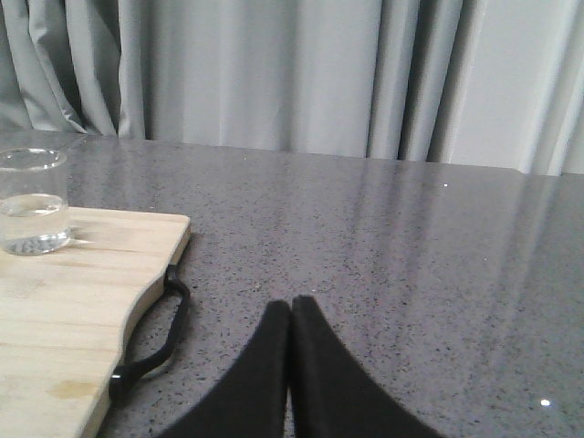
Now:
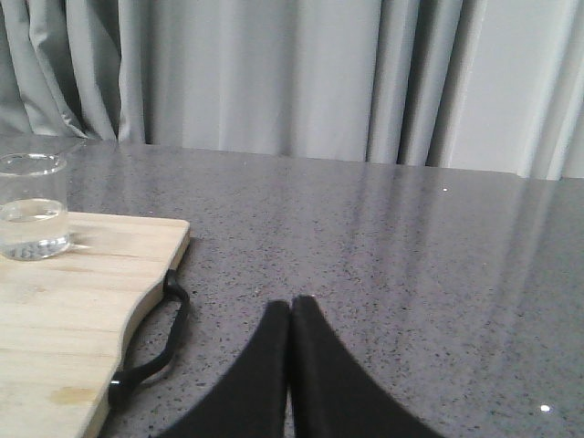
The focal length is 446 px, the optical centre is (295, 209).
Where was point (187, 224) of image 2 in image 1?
[188, 219]
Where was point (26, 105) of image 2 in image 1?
[26, 100]
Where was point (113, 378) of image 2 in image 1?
[114, 372]
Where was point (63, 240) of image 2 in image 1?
[63, 235]
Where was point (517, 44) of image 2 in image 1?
[519, 39]
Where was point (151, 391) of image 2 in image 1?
[151, 385]
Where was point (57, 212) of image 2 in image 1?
[57, 207]
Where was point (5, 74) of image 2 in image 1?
[5, 69]
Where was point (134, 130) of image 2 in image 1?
[134, 126]
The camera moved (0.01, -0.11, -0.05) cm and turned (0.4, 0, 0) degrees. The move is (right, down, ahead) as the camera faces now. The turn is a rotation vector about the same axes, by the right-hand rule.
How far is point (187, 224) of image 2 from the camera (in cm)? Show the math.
Same point in image 1: (188, 219)
Lens distortion: small
Without the rotation = (188, 219) rotated by (-0.4, 0, 0) degrees = (188, 222)
Parallax in y = 222 − 224 = -2 px, too small to triangulate
Depth by eye ≈ 37.7 cm
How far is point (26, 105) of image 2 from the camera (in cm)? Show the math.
Same point in image 1: (26, 100)
Lens distortion: small
Without the rotation = (26, 100) rotated by (-0.4, 0, 0) degrees = (26, 103)
Parallax in y = 103 − 105 = -2 px, too small to triangulate
Depth by eye ≈ 67.6 cm
